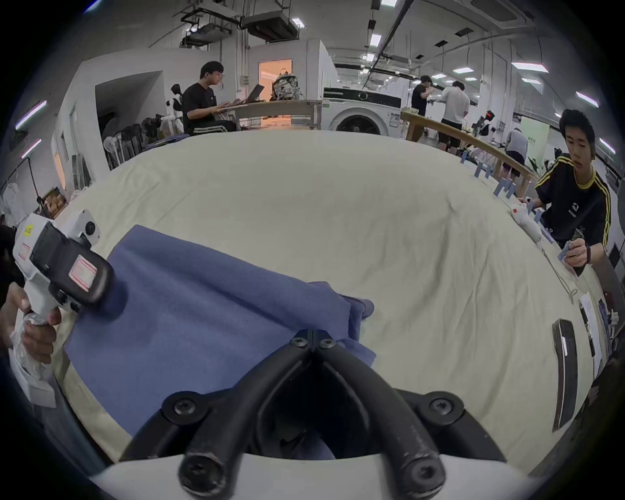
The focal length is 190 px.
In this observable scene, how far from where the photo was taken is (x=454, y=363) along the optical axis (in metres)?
0.102

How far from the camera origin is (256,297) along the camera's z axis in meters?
0.134

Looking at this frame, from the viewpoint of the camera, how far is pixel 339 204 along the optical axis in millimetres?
246

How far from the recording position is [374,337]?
0.422 ft

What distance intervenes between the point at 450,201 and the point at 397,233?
0.632 feet

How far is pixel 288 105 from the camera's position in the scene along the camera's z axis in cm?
122.6

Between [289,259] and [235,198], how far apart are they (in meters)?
0.152

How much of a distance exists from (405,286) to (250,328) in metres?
0.137

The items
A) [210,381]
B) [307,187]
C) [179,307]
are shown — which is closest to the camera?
[210,381]

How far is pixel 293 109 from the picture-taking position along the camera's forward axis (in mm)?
1263

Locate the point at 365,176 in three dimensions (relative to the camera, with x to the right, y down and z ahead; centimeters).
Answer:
(10.0, -13.9, 32.4)

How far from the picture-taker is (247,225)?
0.689 ft

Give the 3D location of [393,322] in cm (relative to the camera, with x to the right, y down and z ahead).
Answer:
(6.5, 5.9, 13.4)

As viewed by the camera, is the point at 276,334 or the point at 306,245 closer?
the point at 276,334

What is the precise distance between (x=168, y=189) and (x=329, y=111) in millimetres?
1301

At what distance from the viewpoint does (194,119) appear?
119.7 cm

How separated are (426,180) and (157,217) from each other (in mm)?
526

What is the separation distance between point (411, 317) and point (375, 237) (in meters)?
0.097

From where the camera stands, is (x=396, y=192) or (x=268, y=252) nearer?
(x=268, y=252)

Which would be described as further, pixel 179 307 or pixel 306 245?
pixel 306 245

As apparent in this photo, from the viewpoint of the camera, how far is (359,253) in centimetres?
18.3

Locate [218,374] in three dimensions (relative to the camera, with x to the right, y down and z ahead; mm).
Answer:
(-63, 84, 96)

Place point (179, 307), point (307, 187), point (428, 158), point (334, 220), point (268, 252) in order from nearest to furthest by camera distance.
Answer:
point (179, 307) < point (268, 252) < point (334, 220) < point (307, 187) < point (428, 158)
